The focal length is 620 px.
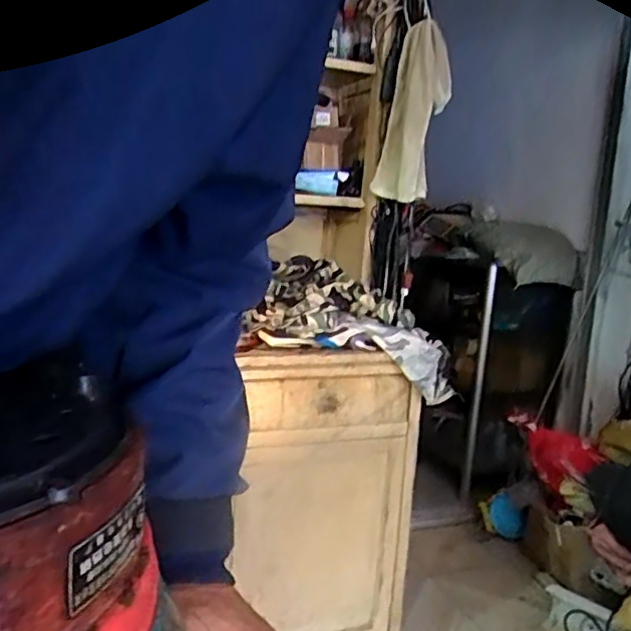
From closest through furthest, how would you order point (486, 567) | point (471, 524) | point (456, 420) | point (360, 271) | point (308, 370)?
point (308, 370) < point (360, 271) < point (486, 567) < point (471, 524) < point (456, 420)

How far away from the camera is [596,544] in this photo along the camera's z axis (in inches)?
63.74

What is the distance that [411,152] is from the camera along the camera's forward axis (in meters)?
1.452

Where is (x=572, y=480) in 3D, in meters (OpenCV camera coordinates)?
(0.713, 0.457, 1.730)

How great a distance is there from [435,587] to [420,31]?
149.3 cm

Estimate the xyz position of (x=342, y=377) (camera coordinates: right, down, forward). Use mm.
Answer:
(58, 133, 1334)

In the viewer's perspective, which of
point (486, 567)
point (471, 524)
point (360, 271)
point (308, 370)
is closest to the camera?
point (308, 370)

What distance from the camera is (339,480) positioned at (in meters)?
1.436

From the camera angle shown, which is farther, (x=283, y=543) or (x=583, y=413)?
(x=583, y=413)

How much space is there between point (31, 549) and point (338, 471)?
4.256ft

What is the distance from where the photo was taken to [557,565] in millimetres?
1773

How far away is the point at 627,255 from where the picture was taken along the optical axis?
6.691 feet

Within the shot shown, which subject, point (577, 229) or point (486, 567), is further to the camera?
point (577, 229)

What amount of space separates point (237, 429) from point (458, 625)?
1518 mm

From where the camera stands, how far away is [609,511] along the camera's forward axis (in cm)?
161.0

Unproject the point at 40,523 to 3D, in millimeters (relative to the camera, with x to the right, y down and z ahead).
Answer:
(-83, 62, 187)

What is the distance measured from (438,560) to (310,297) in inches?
40.08

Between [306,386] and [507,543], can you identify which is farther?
[507,543]

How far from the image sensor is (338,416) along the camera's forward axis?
4.477 feet

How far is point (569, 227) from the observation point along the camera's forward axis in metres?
2.276

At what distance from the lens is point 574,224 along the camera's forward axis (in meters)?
2.257

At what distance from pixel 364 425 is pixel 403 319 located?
24.9 centimetres

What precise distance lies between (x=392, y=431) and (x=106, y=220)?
1206 millimetres
